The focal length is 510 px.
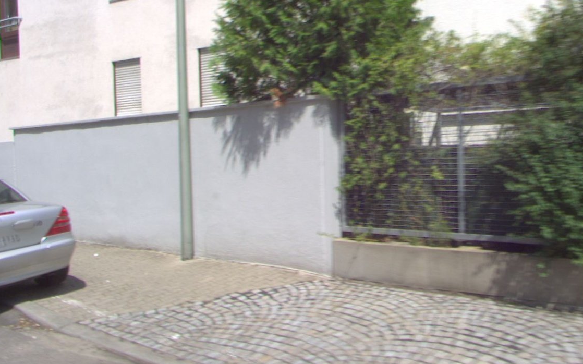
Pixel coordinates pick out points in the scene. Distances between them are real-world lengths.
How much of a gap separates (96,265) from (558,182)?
19.4 feet

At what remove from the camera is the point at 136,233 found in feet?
27.4

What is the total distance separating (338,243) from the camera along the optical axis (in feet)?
19.2

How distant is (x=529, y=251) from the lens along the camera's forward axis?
4.79 meters

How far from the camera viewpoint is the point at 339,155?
599 centimetres

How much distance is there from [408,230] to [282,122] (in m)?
1.98

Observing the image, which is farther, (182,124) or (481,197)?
(182,124)

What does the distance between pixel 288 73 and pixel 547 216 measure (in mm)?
3285

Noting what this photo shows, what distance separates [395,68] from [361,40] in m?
0.81

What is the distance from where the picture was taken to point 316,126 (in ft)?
19.5

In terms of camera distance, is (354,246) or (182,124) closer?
(354,246)

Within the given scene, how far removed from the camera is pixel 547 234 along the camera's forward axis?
4050 millimetres

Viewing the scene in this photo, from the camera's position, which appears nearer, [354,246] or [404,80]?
[404,80]

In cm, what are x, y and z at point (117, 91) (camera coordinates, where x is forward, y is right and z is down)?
(1274, -399, -205)

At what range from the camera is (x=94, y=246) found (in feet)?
28.8

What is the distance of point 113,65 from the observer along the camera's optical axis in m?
12.8

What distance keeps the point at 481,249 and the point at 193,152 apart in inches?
165

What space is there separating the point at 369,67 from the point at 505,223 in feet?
7.26

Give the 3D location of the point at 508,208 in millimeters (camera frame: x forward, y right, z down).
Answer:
(5021, 2239, 266)

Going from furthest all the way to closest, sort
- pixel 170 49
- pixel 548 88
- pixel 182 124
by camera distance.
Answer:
pixel 170 49 > pixel 182 124 > pixel 548 88

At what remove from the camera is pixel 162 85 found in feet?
38.9

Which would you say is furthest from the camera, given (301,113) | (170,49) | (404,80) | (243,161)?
(170,49)

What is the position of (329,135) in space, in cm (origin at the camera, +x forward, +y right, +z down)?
(588, 45, -52)
